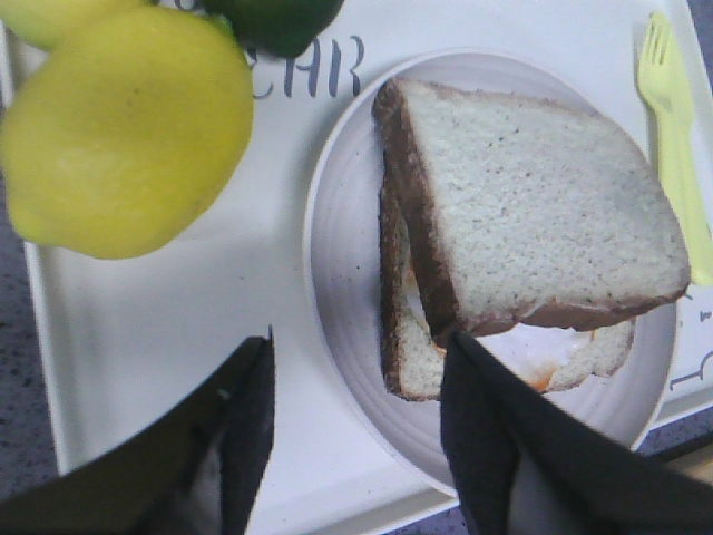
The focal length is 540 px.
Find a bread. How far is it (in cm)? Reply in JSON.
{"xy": [543, 223], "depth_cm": 21.8}
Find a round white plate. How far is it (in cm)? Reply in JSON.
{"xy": [619, 406], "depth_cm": 26.9}
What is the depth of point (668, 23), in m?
0.354
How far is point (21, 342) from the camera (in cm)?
18.8
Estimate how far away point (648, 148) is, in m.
0.329
